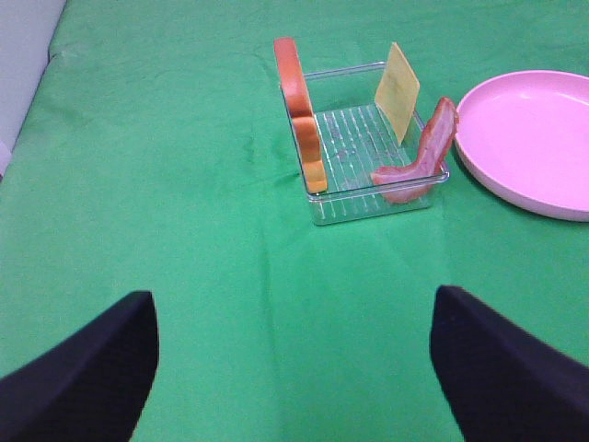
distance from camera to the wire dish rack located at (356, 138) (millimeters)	526
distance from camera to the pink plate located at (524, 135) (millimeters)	502
